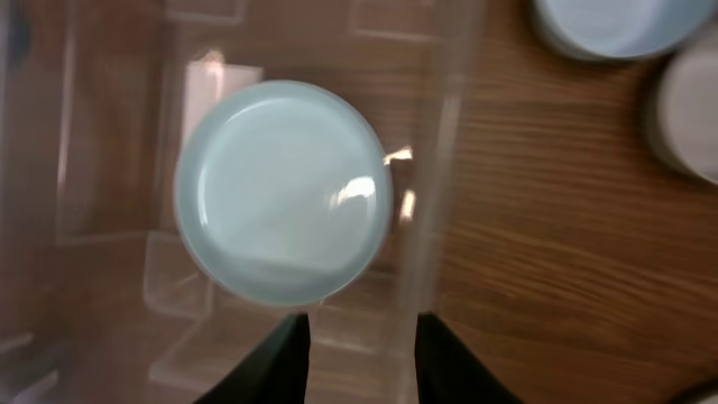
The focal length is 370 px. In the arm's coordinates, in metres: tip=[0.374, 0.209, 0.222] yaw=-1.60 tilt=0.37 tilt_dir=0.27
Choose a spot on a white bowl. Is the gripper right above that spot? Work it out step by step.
White bowl: at (597, 29)
Spot straight below the gripper: (386, 223)
Offset right in the image ≈ 0.166 m
Offset up in the image ≈ 0.157 m
Image right, in the arm's axes = (cos(yaw), sin(yaw)) = (cos(-1.60), sin(-1.60)) = (-0.029, -1.000)
Image up, in the arm's axes = (-sin(yaw), cos(yaw)) = (1.000, -0.029)
Move = offset right * image right + offset up * image up = 0.166 * (-0.029, -1.000) + 0.157 * (1.000, -0.029) = (0.152, -0.171) m
Target = tip + move = (0.374, 0.209) + (0.152, -0.171) = (0.526, 0.038) m
Length of the move = sqrt(0.152^2 + (-0.171)^2) = 0.229 m
Lined up (within 0.02 m)? 0.229 >= 0.02, so no
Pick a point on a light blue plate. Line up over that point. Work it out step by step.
Light blue plate: at (283, 183)
Spot straight below the gripper: (386, 223)
Offset right in the image ≈ -0.090 m
Offset up in the image ≈ 0.032 m
Image right, in the arm's axes = (cos(yaw), sin(yaw)) = (cos(-1.60), sin(-1.60)) = (-0.029, -1.000)
Image up, in the arm's axes = (-sin(yaw), cos(yaw)) = (1.000, -0.029)
Move = offset right * image right + offset up * image up = -0.090 * (-0.029, -1.000) + 0.032 * (1.000, -0.029) = (0.035, 0.089) m
Target = tip + move = (0.374, 0.209) + (0.035, 0.089) = (0.409, 0.298) m
Length of the move = sqrt(0.035^2 + 0.089^2) = 0.096 m
Lined up already (within 0.02 m)? 0.096 >= 0.02, so no
